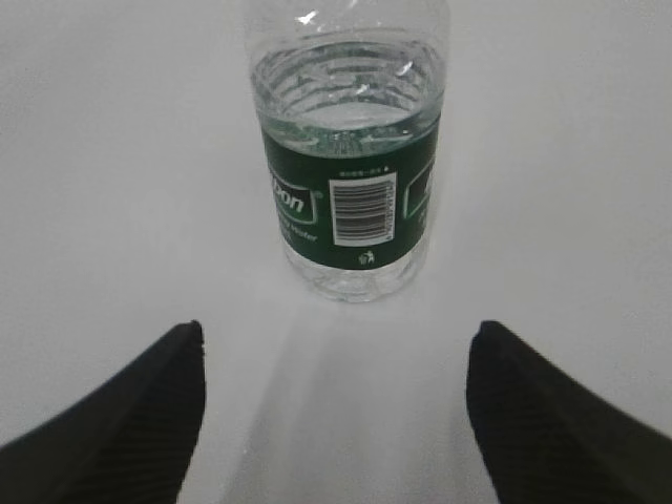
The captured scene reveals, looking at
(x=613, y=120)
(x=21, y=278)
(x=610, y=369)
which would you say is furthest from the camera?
(x=613, y=120)

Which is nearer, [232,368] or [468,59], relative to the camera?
[232,368]

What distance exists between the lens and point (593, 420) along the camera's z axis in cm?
7.8

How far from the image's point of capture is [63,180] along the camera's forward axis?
0.915 ft

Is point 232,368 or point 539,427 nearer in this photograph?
point 539,427

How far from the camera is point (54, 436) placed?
0.239 feet

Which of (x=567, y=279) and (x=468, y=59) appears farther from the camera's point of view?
(x=468, y=59)

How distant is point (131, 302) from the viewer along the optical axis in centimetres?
22.0

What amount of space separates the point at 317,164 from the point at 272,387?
8.7cm

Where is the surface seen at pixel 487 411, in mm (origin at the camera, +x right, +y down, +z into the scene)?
(31, 37, 107)

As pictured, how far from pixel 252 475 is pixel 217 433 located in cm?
2.0

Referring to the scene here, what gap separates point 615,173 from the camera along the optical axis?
0.838 ft

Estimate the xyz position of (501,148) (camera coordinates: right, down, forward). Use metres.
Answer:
(0.086, -0.045, 0.274)

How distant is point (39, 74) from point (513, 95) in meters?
0.317

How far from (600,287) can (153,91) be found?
28.2 centimetres

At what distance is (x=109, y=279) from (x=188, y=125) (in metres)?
0.115

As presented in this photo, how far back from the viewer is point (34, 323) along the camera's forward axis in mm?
215

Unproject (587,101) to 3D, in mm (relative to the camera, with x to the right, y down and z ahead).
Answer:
(143, -76, 298)

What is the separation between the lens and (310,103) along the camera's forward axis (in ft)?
0.474

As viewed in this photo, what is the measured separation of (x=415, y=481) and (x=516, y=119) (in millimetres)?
205

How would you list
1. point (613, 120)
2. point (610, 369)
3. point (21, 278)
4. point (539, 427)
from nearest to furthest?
point (539, 427)
point (610, 369)
point (21, 278)
point (613, 120)

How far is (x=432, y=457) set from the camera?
16.9cm

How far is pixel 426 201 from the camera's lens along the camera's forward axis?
0.185 meters
